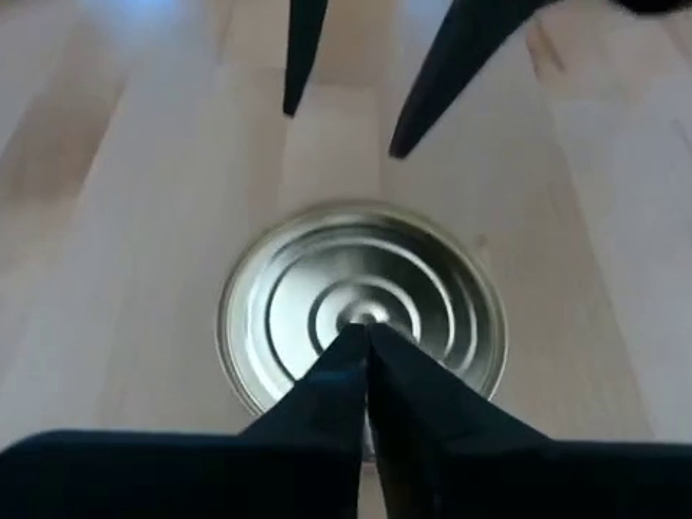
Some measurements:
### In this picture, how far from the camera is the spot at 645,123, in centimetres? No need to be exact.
about 26 centimetres

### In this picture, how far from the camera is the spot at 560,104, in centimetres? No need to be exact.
about 27 centimetres

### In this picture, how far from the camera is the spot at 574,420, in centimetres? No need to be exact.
about 17 centimetres

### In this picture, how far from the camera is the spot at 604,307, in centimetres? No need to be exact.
about 19 centimetres

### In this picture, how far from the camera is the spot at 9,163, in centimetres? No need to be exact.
about 22 centimetres

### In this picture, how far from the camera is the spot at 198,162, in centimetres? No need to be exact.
about 23 centimetres

